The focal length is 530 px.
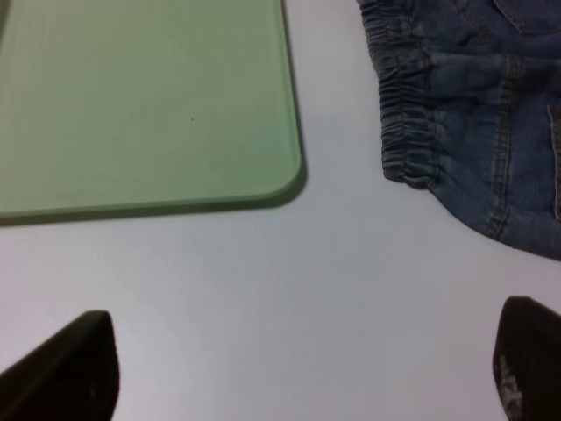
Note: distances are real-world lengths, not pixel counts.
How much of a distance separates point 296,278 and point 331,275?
0.071 ft

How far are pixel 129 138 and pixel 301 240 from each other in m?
0.143

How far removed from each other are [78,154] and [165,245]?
95mm

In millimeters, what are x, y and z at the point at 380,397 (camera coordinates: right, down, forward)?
(54, 101, 289)

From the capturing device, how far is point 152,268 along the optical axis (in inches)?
12.88

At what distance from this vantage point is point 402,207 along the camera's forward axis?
0.351 meters

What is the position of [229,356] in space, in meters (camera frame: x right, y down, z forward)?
(-0.028, 0.082, 0.300)

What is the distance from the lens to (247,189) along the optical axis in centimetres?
35.5

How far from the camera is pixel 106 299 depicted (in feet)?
1.040

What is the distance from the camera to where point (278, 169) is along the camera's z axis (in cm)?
36.3

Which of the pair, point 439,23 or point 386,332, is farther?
point 439,23

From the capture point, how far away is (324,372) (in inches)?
11.64

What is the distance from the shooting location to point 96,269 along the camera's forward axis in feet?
1.073

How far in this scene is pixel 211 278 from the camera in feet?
1.063

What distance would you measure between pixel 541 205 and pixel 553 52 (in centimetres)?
14.2
